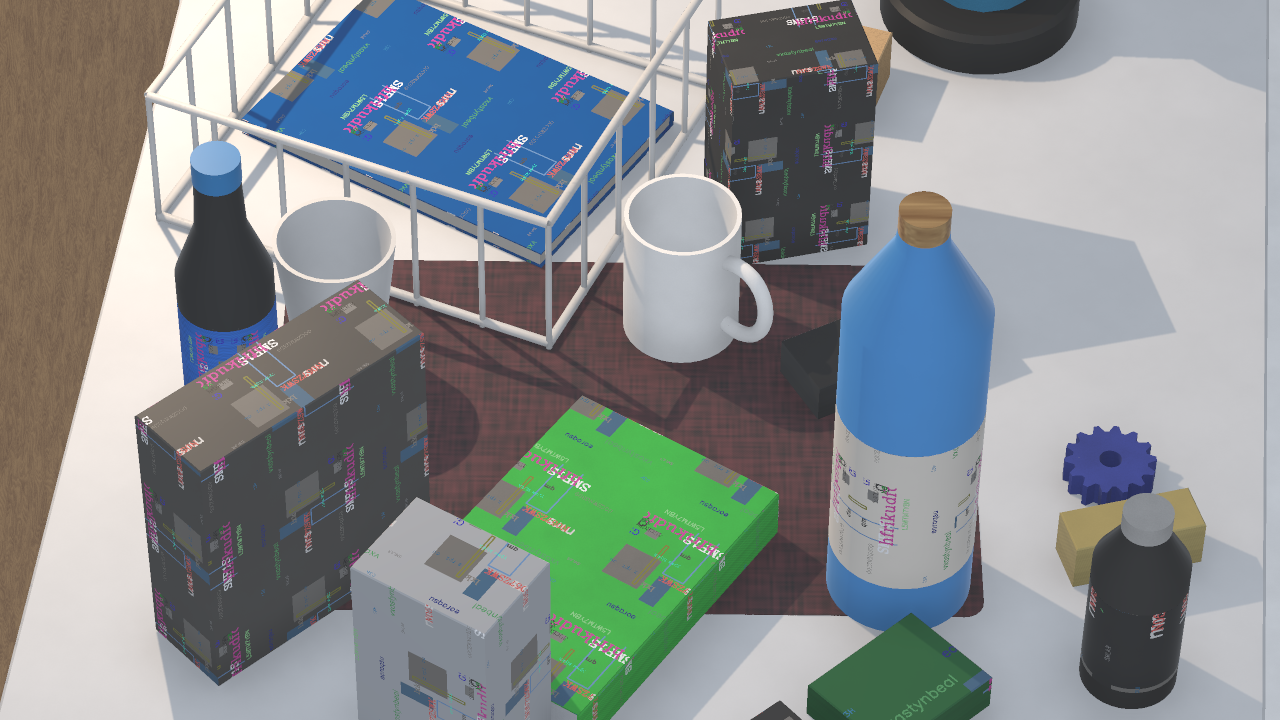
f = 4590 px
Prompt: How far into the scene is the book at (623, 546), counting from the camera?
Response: 9.1 ft

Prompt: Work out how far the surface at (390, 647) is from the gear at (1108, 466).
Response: 1.7 ft

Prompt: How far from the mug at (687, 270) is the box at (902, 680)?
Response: 1.0 ft

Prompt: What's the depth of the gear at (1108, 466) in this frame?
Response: 9.4 ft

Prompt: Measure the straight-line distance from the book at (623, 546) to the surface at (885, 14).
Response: 1.8 ft

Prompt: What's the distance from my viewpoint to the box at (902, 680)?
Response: 8.9 ft

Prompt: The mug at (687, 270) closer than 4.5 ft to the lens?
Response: no

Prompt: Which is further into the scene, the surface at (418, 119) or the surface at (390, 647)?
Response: the surface at (418, 119)

